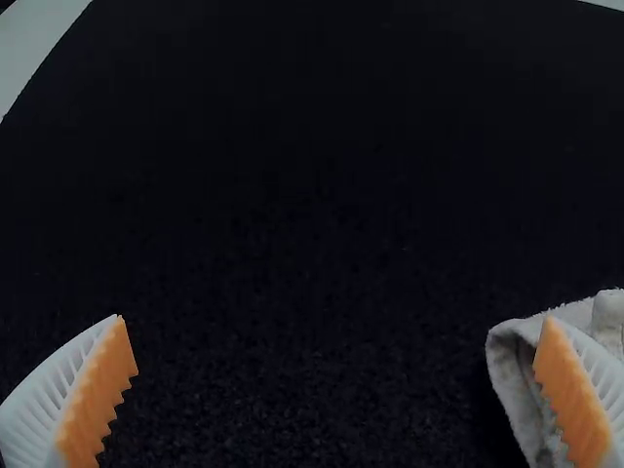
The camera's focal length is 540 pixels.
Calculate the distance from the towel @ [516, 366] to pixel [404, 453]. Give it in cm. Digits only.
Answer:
5.6
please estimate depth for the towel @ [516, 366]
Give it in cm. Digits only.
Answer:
19.1
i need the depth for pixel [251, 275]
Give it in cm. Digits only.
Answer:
22.4
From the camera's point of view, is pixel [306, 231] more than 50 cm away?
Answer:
No.
